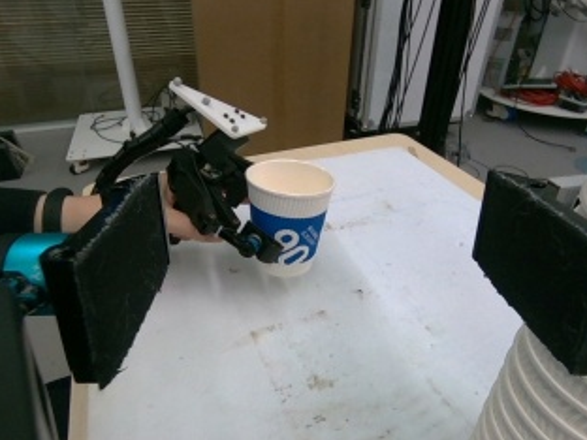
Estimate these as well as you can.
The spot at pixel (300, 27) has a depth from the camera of 76 in.
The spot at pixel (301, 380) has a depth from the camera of 13 in.
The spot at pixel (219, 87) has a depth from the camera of 77 in.
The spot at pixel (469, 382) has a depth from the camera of 13 in.
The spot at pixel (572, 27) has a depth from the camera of 108 in.
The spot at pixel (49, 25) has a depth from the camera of 84 in.
